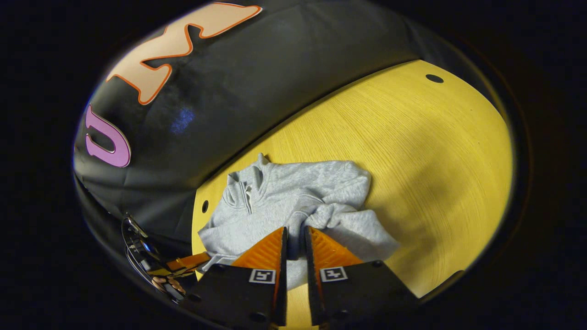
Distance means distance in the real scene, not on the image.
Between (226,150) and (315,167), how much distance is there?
0.30m

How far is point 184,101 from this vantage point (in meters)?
0.24

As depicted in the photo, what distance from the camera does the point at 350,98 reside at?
29.7 centimetres

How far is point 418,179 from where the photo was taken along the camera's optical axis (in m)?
0.15

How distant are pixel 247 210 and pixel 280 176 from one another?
113 millimetres

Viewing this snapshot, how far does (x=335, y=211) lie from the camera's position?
5.80 inches

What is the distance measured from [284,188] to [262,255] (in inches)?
6.88

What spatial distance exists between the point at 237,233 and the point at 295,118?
0.35 metres

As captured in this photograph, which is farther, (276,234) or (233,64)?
(233,64)

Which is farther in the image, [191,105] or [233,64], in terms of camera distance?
[191,105]

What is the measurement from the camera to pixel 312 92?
1.025 feet

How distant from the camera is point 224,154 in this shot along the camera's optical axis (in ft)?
1.37

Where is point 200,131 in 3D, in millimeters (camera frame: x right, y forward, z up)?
(-250, 323, 113)

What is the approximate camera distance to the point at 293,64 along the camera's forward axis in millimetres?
243

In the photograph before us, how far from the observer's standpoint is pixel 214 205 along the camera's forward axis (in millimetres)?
411

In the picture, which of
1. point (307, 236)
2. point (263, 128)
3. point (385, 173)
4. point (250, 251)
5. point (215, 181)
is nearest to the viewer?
point (250, 251)

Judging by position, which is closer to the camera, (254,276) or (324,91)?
(254,276)

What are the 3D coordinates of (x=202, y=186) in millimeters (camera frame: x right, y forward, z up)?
(-374, 517, -84)

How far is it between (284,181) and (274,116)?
8.00 inches

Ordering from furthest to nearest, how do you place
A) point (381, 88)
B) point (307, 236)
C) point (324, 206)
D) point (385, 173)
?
point (381, 88) > point (385, 173) > point (324, 206) > point (307, 236)

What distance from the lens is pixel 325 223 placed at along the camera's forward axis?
0.455 ft

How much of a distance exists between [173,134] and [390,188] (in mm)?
501

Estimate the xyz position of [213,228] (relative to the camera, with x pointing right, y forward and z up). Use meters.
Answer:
(-0.213, 0.316, -0.178)
